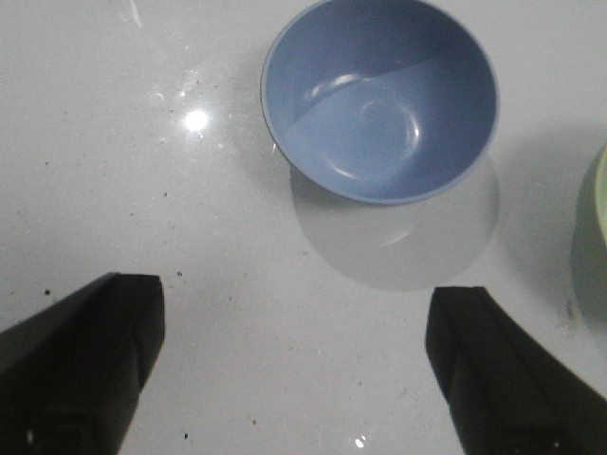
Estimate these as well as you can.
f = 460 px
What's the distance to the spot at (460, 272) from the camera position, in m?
about 0.289 m
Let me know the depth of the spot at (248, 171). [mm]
about 309 mm
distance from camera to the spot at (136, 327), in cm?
about 8.9 cm
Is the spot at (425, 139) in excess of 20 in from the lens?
nope
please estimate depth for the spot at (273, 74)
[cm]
about 27.7 cm
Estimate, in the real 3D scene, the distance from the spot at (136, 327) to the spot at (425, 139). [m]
about 0.255 m
